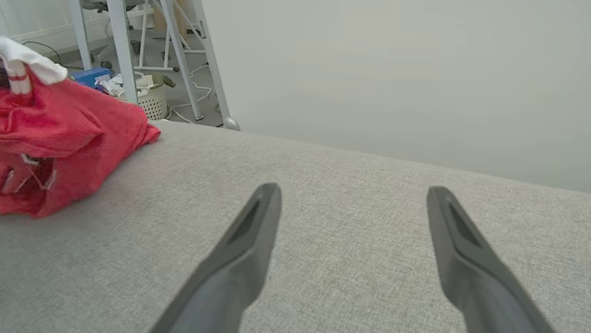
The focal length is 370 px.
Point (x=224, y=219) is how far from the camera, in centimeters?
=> 31.5cm from the camera.
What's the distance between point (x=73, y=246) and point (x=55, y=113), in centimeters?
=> I get 10.6cm.
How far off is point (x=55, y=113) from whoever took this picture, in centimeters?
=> Around 29.7cm.
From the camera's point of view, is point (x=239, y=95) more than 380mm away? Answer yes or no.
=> yes
